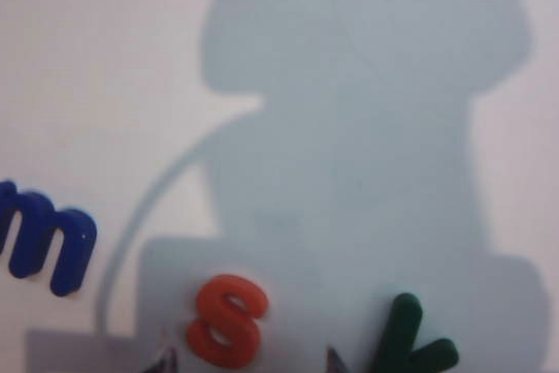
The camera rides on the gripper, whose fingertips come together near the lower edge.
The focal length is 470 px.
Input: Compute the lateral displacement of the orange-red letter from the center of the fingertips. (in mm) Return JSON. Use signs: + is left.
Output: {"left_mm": 10}
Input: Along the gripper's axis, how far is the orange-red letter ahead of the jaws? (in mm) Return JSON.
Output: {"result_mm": 24}
